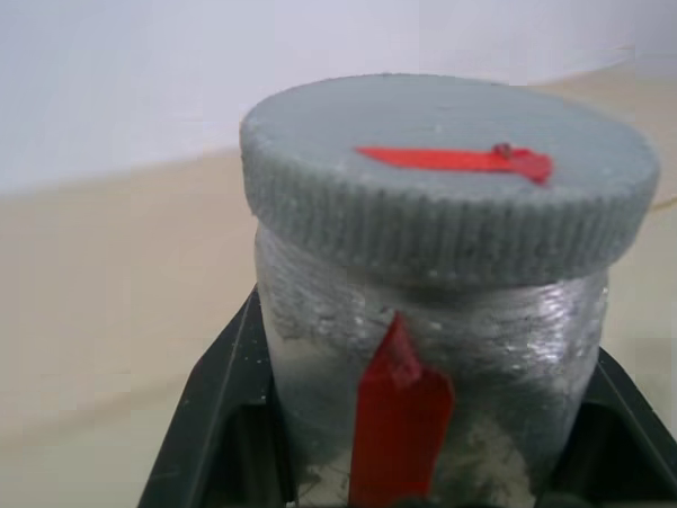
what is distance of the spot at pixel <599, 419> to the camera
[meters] 0.061
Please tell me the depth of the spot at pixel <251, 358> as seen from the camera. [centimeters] 6.6
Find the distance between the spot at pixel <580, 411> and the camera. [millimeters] 62
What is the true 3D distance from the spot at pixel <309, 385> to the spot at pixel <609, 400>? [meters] 0.042
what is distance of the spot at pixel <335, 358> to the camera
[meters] 0.056
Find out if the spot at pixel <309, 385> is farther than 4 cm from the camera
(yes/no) yes
